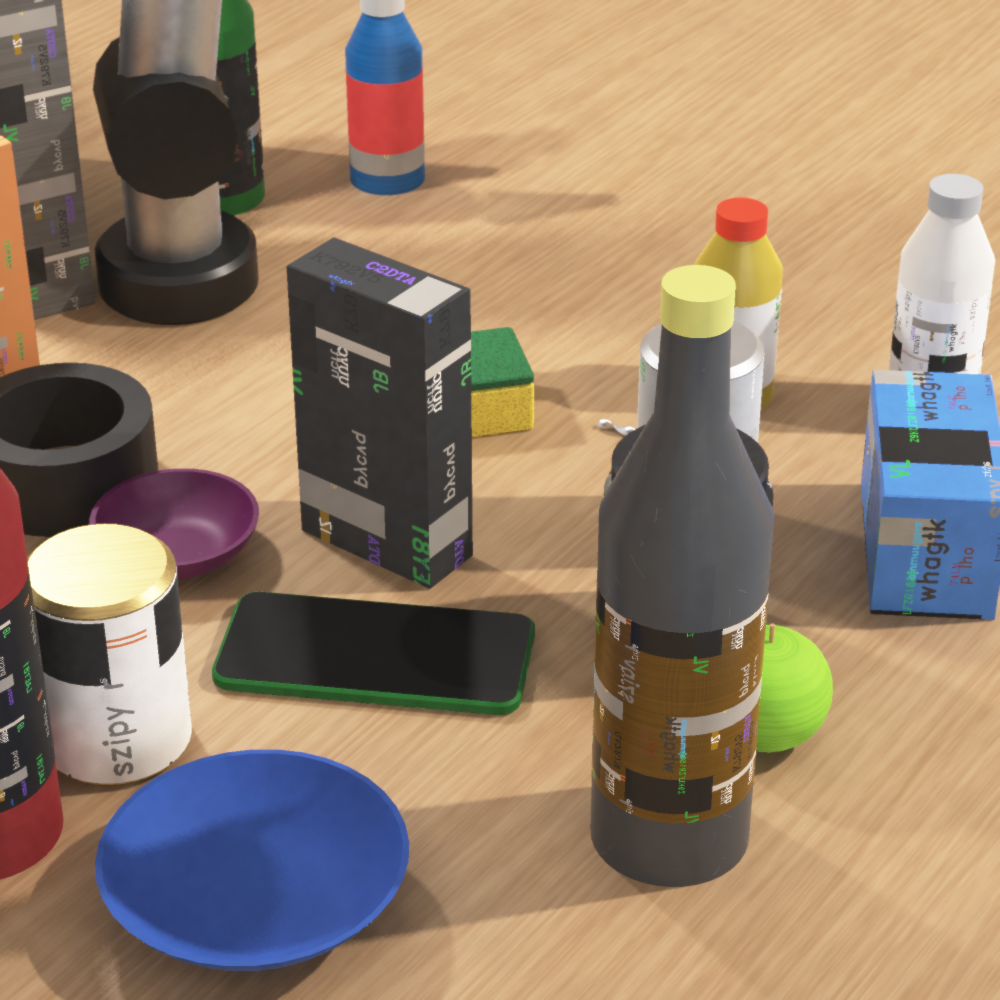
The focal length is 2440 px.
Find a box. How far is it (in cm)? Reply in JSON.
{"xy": [383, 409], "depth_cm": 127.6}
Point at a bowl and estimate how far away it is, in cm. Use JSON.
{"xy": [252, 859], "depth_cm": 114.5}
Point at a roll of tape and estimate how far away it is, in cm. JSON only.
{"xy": [72, 420], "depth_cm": 142.8}
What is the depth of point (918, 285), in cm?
139.8
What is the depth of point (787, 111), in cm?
180.1
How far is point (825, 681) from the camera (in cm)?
119.1
